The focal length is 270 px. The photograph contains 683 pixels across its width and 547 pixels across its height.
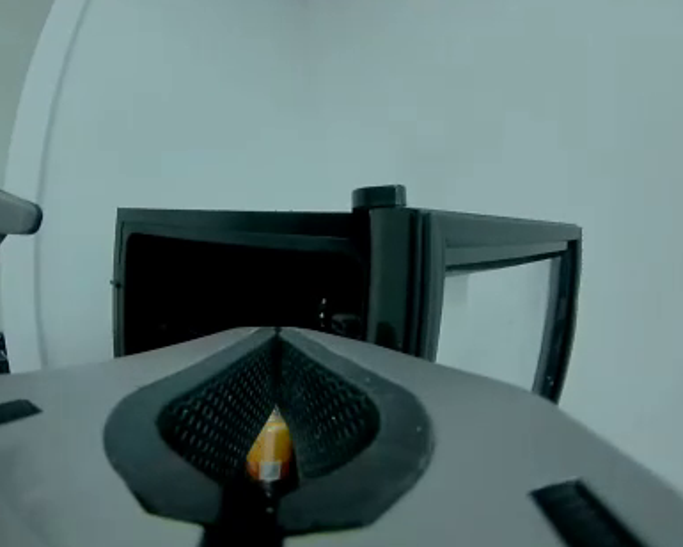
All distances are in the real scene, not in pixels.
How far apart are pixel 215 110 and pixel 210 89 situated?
82 mm

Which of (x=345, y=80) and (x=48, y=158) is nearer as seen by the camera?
(x=48, y=158)

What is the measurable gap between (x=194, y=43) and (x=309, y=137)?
61.0 centimetres

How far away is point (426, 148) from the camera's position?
843 millimetres

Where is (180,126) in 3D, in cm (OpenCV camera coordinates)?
(-48.8, -43.5, 63.1)

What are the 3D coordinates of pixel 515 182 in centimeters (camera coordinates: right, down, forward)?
(52.0, -23.4, 72.0)

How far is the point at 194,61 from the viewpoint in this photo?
609 millimetres

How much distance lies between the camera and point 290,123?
0.958 metres

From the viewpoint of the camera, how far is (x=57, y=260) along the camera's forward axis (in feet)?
1.481

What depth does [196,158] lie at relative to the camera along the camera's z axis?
69.2 centimetres

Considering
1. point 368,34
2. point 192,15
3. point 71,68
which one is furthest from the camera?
point 368,34

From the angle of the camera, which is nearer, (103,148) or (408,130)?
(103,148)

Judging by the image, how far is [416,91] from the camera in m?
0.815

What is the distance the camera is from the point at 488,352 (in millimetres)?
794

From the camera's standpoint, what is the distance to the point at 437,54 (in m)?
0.736

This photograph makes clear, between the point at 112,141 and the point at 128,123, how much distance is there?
7.3 centimetres

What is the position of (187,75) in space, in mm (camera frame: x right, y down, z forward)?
(-483, -627, 605)

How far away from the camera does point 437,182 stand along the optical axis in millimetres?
851

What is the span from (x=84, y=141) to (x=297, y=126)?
31.67 inches

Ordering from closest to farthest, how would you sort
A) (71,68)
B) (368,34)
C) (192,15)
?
(71,68) < (192,15) < (368,34)

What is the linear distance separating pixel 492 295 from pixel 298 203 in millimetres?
746

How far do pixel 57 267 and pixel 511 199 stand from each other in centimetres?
126.5
